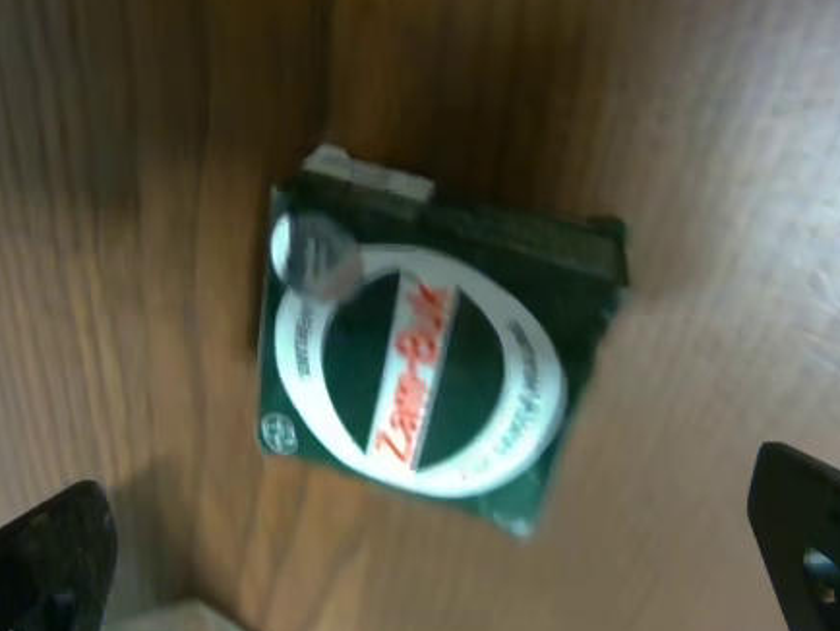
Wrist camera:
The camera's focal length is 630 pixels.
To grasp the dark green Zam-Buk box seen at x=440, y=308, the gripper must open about 6.1 centimetres.
